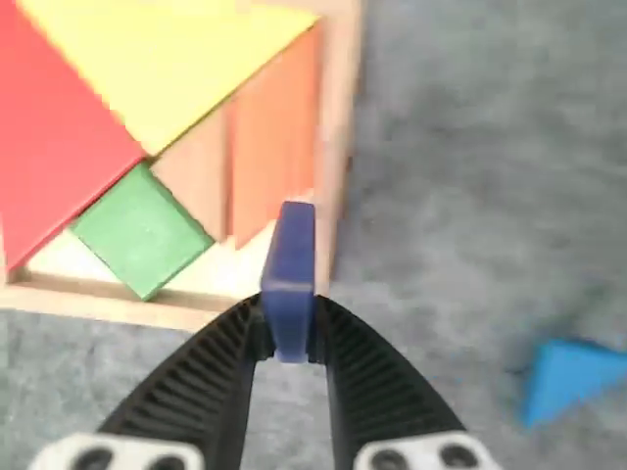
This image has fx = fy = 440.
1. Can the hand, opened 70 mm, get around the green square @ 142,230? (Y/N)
Y
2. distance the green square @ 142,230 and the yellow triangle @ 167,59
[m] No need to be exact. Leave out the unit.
0.06
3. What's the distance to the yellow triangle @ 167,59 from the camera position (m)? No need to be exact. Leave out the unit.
0.14
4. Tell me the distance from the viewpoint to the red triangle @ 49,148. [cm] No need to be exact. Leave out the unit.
14
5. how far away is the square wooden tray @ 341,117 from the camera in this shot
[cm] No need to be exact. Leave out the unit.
14
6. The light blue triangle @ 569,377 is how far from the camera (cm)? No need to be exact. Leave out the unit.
16
